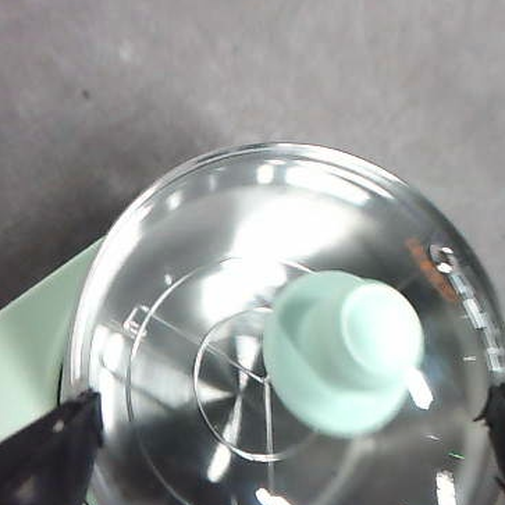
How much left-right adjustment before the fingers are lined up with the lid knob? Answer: I'd say 0.012 m right.
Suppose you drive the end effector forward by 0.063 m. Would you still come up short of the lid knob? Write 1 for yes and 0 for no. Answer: 0
